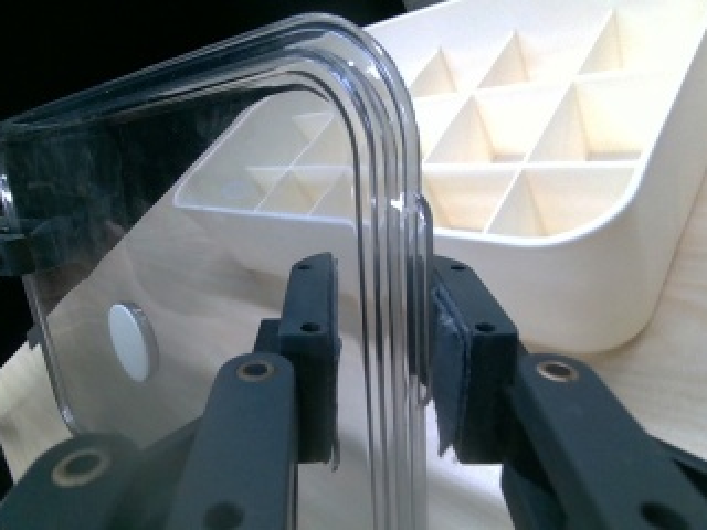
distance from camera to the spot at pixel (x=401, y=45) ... 359mm
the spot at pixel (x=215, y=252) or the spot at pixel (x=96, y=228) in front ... the spot at pixel (x=215, y=252)
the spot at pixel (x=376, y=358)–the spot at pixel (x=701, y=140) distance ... 194mm
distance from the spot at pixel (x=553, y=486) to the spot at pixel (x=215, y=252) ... 166mm
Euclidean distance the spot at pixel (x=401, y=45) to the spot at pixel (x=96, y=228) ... 252mm
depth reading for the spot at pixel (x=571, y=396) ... 67mm
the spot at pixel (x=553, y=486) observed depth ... 64mm
